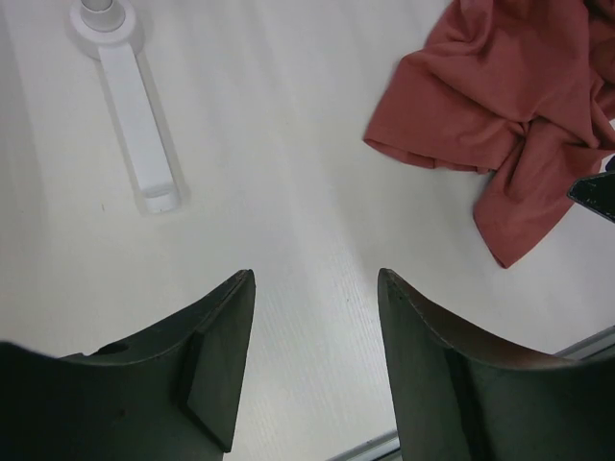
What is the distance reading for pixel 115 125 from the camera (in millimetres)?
345

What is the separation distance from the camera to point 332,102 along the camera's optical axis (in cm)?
39.5

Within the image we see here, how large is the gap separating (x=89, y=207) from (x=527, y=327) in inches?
17.54

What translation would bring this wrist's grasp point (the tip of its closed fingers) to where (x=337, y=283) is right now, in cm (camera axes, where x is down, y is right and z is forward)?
(3.1, 2.3, 21.2)

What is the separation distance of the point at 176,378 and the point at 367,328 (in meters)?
0.307

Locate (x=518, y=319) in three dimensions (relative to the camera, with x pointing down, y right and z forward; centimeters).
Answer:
(9.3, 21.8, 39.3)

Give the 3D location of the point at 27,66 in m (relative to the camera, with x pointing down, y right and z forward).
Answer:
(-0.150, -0.260, 0.339)

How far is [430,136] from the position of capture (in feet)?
1.314

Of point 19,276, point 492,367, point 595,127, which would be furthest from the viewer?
point 595,127

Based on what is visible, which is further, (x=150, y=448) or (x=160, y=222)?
(x=160, y=222)

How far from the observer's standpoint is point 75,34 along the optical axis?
0.335m

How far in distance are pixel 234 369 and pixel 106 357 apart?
0.189ft

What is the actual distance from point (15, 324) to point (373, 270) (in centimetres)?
31.1

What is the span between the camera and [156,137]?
332 millimetres

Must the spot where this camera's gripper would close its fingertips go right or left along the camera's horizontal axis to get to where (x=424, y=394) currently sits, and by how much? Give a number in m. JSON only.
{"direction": "right", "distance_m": 0.025}

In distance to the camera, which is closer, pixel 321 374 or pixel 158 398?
pixel 158 398

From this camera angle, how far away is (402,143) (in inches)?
15.47

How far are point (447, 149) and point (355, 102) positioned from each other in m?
0.111

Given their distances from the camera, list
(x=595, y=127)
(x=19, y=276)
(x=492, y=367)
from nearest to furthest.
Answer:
(x=492, y=367), (x=19, y=276), (x=595, y=127)

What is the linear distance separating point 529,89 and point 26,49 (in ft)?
1.616

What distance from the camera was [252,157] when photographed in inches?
14.42

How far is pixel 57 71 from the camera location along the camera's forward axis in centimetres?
34.3

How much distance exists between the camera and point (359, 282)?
36.6 centimetres

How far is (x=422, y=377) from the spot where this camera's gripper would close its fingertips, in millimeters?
69

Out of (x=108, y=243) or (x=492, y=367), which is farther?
(x=108, y=243)

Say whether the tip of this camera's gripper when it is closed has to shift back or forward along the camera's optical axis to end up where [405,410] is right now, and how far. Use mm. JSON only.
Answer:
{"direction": "back", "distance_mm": 45}

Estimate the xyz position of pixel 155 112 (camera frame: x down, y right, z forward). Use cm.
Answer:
(-11.2, -14.9, 35.4)
